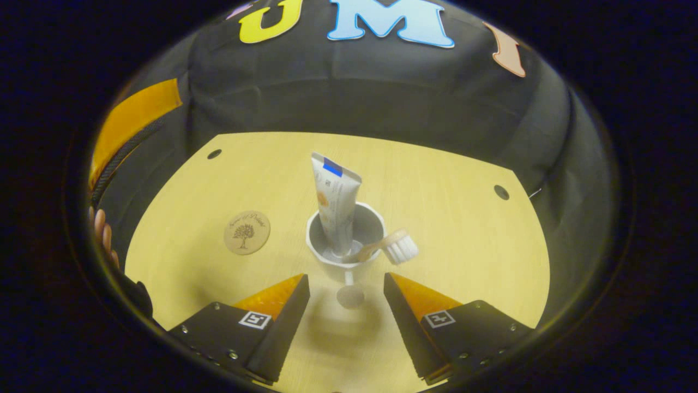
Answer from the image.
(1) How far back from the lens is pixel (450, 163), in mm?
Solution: About 398 mm.
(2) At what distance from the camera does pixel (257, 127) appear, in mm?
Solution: Maybe 626 mm.
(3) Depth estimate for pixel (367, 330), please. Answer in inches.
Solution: 6.5 in from the camera.
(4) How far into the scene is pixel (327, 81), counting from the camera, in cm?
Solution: Its depth is about 42.8 cm.
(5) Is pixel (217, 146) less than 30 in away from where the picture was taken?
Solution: Yes.
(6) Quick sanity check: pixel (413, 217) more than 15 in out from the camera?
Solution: No.
